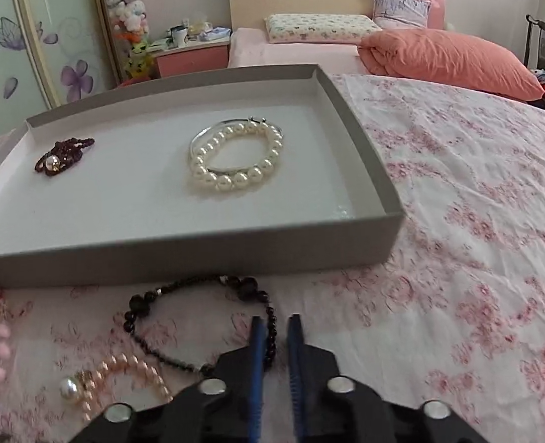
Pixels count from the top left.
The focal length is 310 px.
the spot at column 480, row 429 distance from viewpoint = 0.084 m
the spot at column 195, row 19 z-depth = 1.741 m
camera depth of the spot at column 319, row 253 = 0.135 m
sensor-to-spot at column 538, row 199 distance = 0.182 m
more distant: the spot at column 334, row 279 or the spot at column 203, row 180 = the spot at column 203, row 180
